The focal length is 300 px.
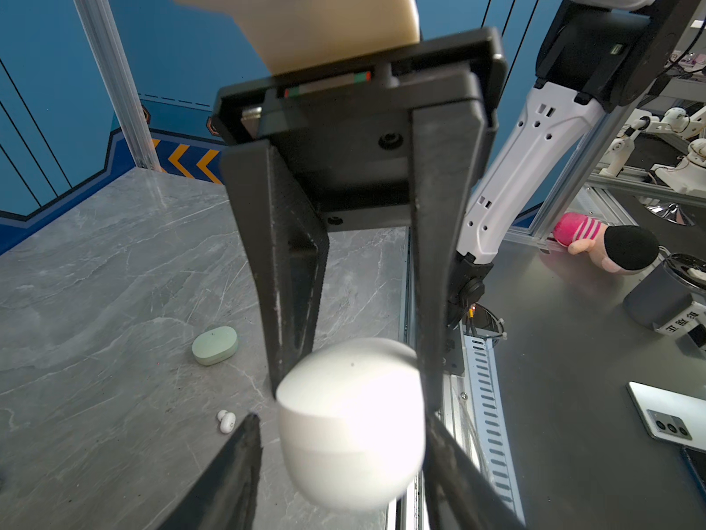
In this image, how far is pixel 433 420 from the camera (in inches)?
3.50

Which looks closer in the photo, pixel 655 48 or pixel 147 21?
pixel 655 48

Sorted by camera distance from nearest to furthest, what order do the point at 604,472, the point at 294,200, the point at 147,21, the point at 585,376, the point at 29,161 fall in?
the point at 294,200 → the point at 604,472 → the point at 585,376 → the point at 29,161 → the point at 147,21

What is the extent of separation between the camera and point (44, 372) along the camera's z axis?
0.373 meters

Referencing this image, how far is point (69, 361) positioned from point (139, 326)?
0.086 m

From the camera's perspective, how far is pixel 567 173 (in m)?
0.630

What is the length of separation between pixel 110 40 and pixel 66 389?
66.1 centimetres

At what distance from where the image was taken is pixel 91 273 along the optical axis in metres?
0.490

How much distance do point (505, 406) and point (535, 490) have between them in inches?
3.55

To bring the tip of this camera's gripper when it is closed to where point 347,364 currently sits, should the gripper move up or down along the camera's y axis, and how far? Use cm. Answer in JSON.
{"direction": "up", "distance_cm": 2.3}

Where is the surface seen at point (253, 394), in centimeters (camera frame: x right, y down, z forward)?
(-13.4, 16.0, 39.1)

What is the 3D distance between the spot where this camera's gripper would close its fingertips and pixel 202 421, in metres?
0.347

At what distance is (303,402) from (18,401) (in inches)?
19.64

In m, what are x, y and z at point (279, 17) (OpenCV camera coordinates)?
(-0.021, -0.066, 0.083)

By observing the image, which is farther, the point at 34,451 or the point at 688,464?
the point at 688,464

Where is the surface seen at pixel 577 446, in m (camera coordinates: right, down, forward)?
(0.291, 0.220, 0.404)

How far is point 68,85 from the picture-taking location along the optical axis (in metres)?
0.573

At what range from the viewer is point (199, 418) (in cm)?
36.2

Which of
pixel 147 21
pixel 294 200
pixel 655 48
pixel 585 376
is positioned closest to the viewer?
pixel 294 200

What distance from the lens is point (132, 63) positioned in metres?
0.642

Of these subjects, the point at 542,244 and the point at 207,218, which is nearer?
the point at 207,218

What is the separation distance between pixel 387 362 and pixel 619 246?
0.746 metres

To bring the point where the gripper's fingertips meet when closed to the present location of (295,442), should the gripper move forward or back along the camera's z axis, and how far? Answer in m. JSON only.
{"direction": "back", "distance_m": 0.027}

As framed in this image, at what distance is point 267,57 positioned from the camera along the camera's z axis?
9.6 centimetres

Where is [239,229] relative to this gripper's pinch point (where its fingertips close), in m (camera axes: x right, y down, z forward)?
(-0.033, -0.060, 0.002)

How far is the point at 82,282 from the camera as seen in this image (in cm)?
47.4
